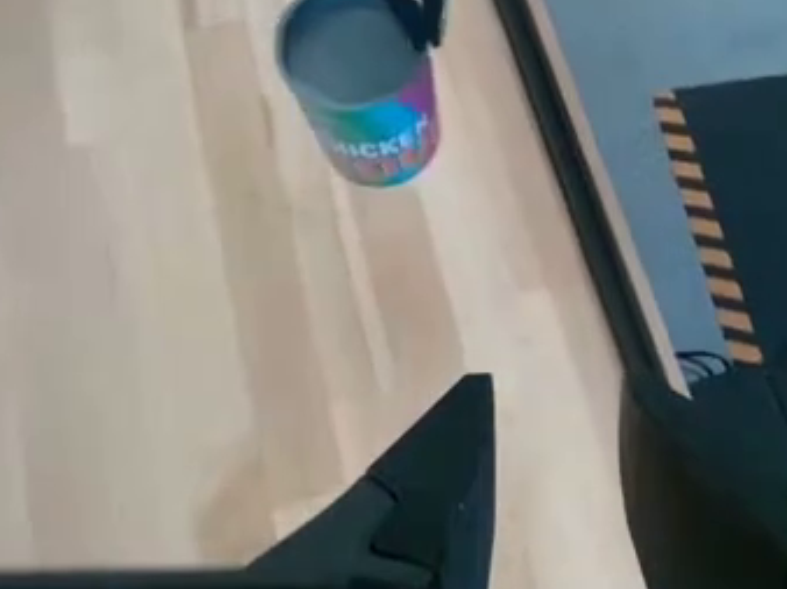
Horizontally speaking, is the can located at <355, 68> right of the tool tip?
nope
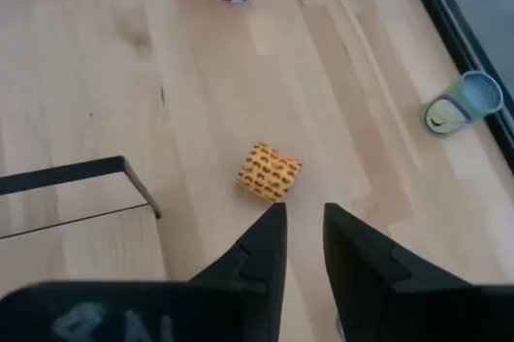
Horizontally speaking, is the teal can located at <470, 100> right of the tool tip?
yep
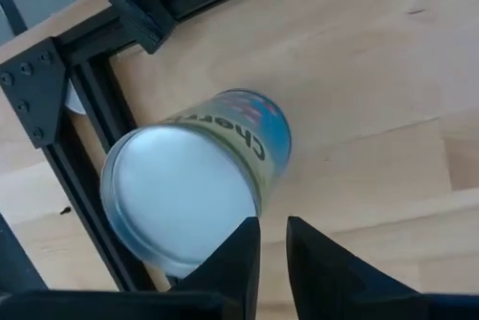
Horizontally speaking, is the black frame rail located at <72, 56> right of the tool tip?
nope
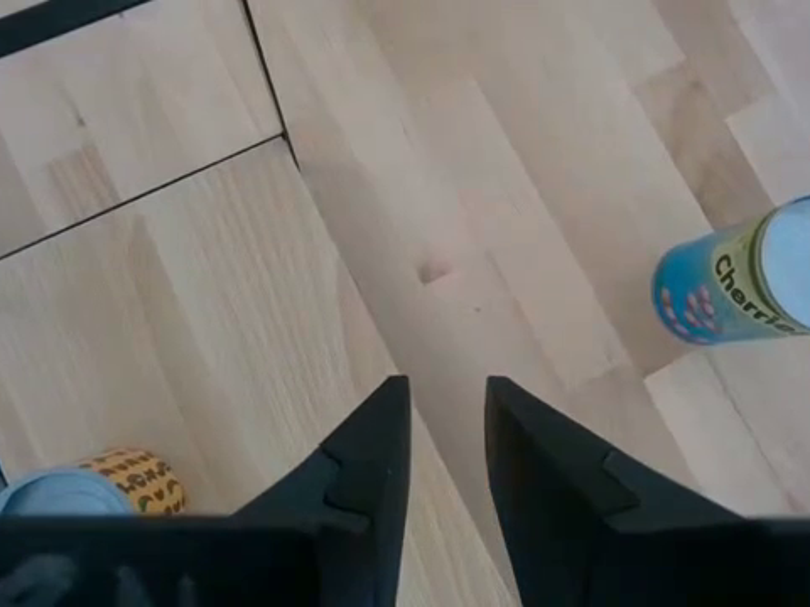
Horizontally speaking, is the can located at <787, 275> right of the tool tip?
yep
